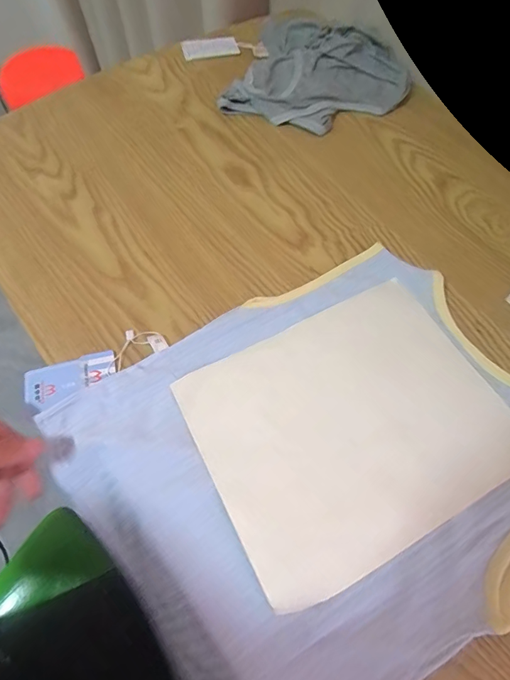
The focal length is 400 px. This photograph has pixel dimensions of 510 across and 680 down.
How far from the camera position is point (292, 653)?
272mm

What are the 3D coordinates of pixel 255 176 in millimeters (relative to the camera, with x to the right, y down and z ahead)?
(1, -195, 474)

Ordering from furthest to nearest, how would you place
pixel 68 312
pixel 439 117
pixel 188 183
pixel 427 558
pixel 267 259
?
1. pixel 439 117
2. pixel 188 183
3. pixel 267 259
4. pixel 68 312
5. pixel 427 558

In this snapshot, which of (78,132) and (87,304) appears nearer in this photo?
(87,304)

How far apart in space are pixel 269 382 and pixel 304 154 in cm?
30.8

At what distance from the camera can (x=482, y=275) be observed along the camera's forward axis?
420mm

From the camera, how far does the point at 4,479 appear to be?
12.25 inches

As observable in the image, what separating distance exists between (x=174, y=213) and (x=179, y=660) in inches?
16.10

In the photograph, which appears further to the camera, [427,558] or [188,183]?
[188,183]

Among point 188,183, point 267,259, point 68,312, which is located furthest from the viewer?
point 188,183

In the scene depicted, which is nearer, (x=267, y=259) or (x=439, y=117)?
(x=267, y=259)

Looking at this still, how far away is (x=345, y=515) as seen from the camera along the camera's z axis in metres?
0.309

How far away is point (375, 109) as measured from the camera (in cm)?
53.5

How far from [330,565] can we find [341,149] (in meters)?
0.461

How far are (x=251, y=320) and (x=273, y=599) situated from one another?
0.223 meters

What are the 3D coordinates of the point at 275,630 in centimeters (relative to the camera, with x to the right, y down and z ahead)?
(1.4, 20.2, 27.6)

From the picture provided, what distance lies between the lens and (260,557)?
29.1 cm

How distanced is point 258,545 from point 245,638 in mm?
59

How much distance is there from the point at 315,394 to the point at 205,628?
19.5cm

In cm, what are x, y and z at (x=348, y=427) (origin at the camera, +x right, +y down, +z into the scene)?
(8.2, 7.6, 34.4)

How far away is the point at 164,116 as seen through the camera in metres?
0.512

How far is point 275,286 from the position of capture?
1.328 feet

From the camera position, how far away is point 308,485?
0.319 m
